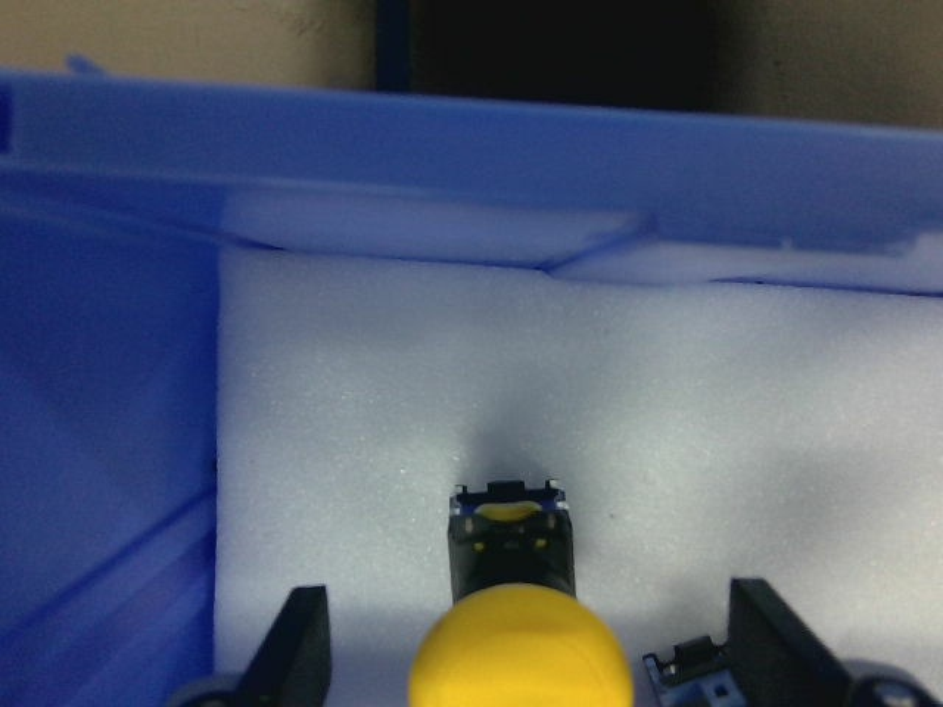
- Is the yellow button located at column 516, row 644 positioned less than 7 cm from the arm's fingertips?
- yep
